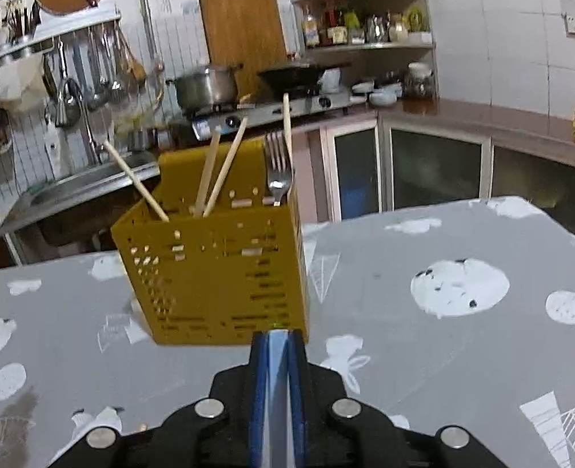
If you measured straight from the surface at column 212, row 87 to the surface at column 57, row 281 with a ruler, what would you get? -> Around 3.3 ft.
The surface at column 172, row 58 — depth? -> Around 4.8 ft.
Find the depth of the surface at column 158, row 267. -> It's about 0.9 ft away.
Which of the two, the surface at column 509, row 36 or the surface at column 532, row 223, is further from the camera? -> The surface at column 509, row 36 is more distant.
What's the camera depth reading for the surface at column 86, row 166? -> 4.4 ft, roughly.
